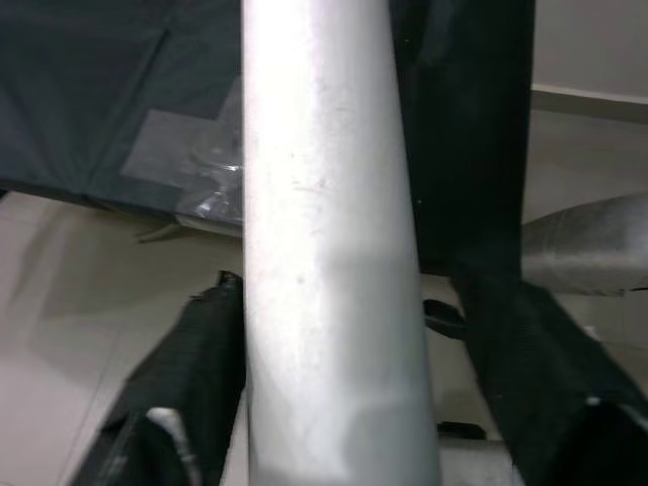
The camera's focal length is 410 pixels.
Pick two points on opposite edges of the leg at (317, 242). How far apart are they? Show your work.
True size ≈ 3.9 cm
Endpoints: (244, 245), (416, 240)
Size in the image = sqrt((416 - 244)^2 + (245 - 240)^2) = 172 px
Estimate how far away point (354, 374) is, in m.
0.075
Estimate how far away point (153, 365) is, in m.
0.069
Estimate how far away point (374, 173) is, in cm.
8.9
